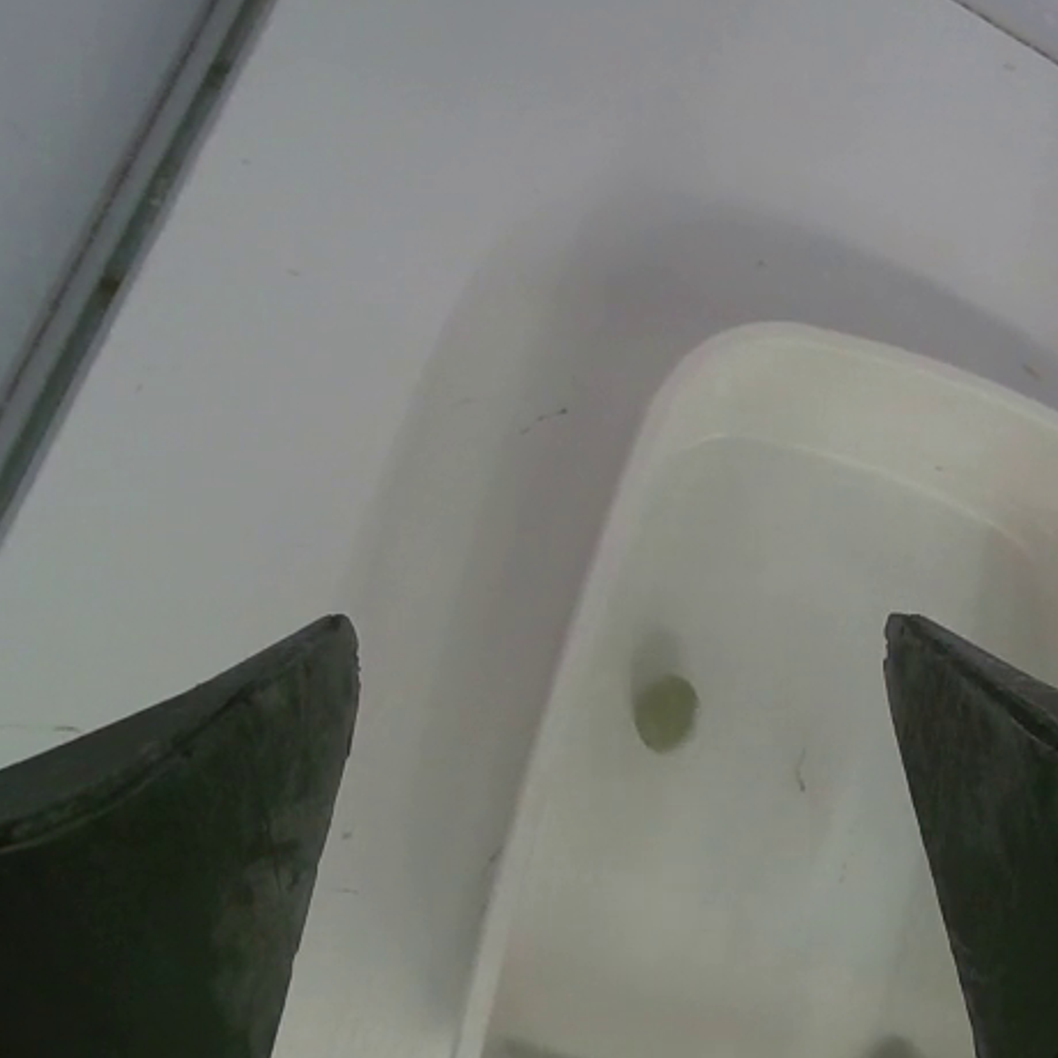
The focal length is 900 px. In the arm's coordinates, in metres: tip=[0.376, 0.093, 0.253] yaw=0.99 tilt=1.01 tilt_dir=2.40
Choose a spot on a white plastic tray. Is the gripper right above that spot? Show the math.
White plastic tray: at (714, 905)
Spot straight below the gripper: (484, 635)
Error right in the picture ≈ 0.102 m
Error up in the picture ≈ -0.119 m
Picture right, in the arm's axes = (cos(yaw), sin(yaw)) = (cos(0.99), sin(0.99)) = (0.549, 0.836)
Picture up, in the arm's axes = (-sin(yaw), cos(yaw)) = (-0.836, 0.549)
Move = error right * picture right + error up * picture up = 0.102 * (0.549, 0.836) + (-0.119) * (-0.836, 0.549) = (0.155, 0.020) m
New position = tip + move = (0.376, 0.093) + (0.155, 0.020) = (0.531, 0.113) m
Length of the move = sqrt(0.155^2 + 0.020^2) = 0.156 m
Lined up (within 0.02 m)? 0.156 >= 0.02, so no
